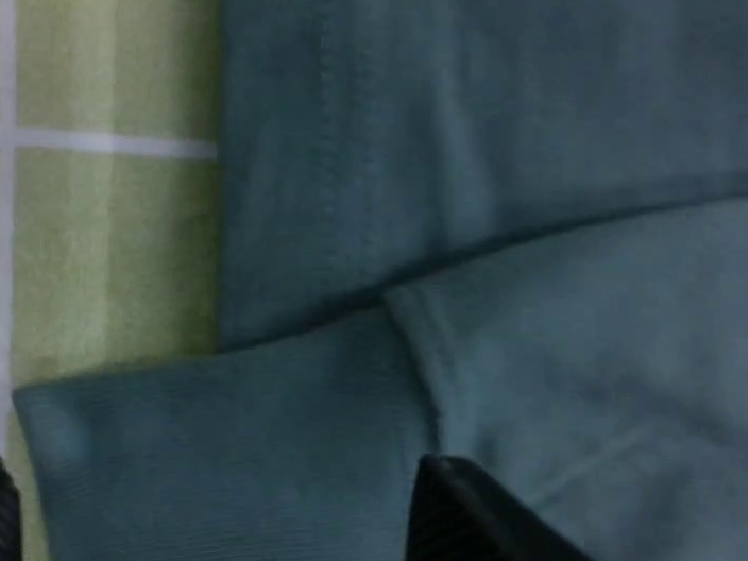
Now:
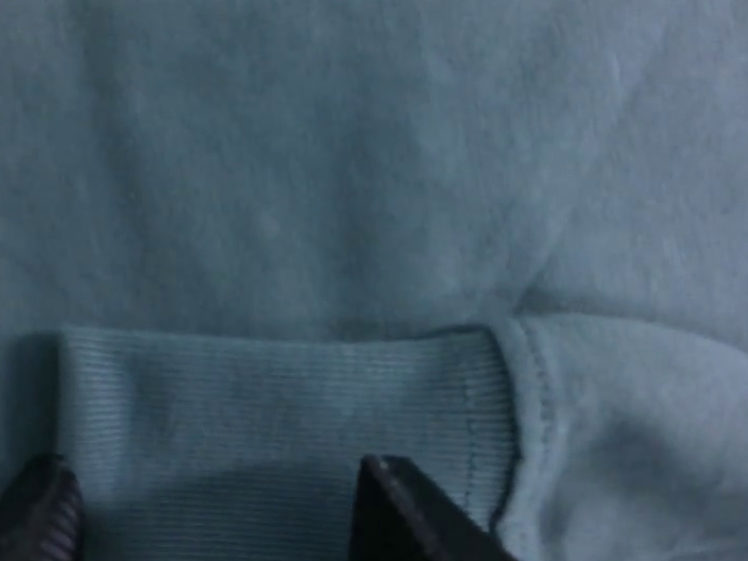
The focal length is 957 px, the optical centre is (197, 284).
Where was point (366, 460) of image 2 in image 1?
on the gripper
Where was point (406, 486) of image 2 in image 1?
on the gripper
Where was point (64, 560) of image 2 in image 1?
on the gripper
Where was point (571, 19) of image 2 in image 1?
out of view
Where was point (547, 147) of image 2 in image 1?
out of view
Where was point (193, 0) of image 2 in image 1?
out of view
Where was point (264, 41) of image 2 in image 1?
out of view
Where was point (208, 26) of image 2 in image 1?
out of view
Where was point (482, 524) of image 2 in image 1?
on the gripper
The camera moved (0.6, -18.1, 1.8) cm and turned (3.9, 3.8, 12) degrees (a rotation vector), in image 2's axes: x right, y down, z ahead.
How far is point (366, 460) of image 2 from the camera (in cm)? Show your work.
Match in image 1: it moves with the camera, so can't triangulate
Depth ≈ 11.2 cm
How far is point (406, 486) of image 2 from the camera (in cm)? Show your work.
Match in image 1: it moves with the camera, so can't triangulate
Depth ≈ 10.4 cm
